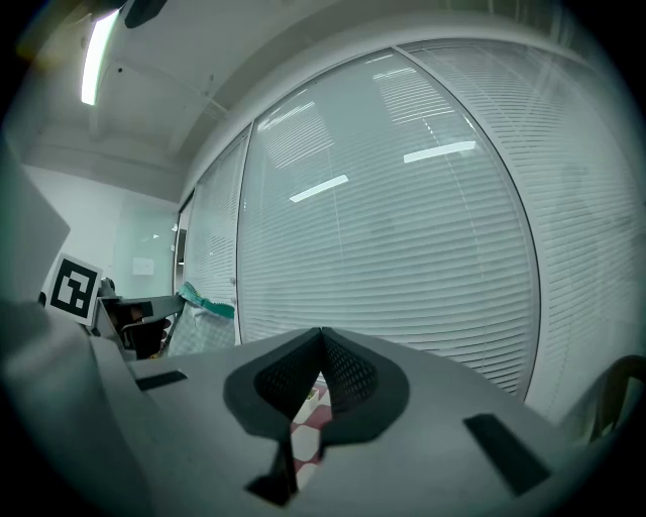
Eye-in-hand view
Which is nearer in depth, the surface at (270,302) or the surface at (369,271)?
surface at (369,271)
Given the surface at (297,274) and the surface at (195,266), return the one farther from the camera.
surface at (195,266)
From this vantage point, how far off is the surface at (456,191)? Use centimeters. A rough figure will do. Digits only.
30
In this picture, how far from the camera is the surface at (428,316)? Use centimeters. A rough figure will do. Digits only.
32
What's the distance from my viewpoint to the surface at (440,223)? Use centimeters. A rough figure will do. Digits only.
32
